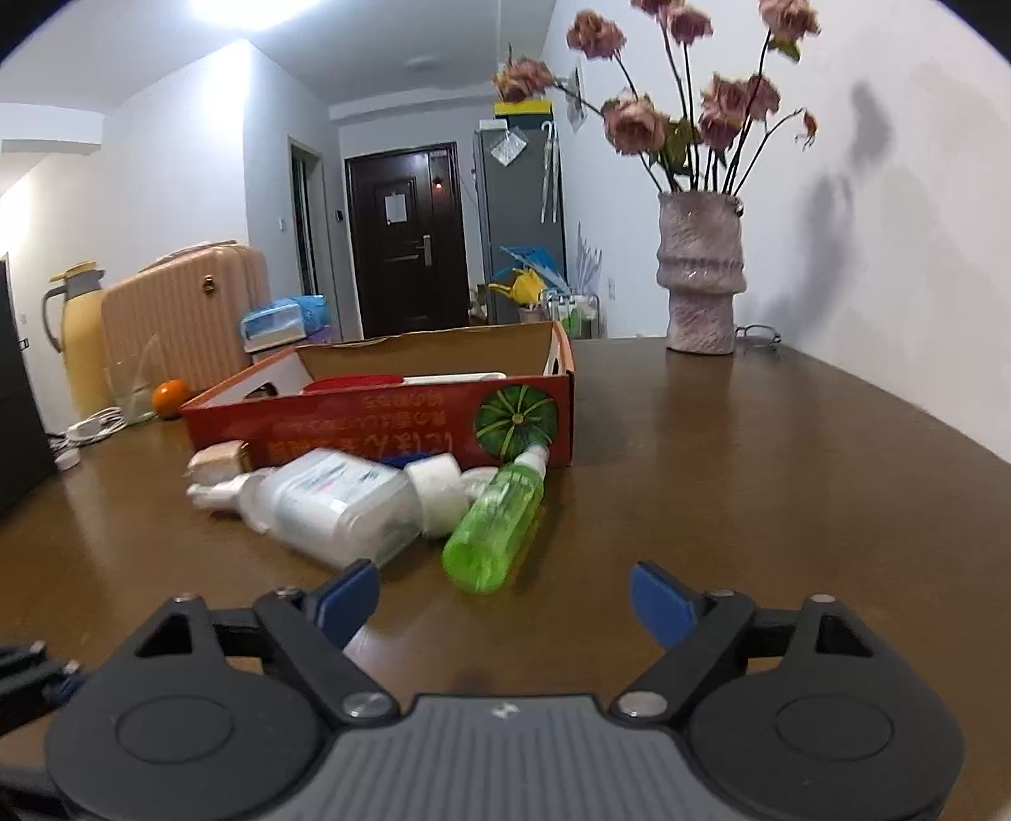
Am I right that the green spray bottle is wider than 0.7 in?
Yes
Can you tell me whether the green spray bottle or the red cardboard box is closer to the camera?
The green spray bottle
